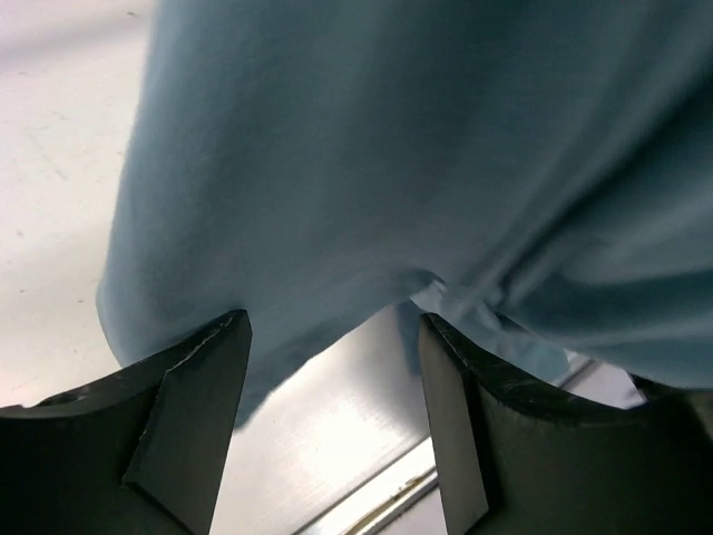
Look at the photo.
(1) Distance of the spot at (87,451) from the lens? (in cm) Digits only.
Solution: 6.2
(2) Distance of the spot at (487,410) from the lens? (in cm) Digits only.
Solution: 7.7
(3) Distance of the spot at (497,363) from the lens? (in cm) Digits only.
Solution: 9.7
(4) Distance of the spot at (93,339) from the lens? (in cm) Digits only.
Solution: 37.5
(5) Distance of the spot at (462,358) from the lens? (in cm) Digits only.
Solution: 10.1
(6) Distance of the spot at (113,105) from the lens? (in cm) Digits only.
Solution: 43.0
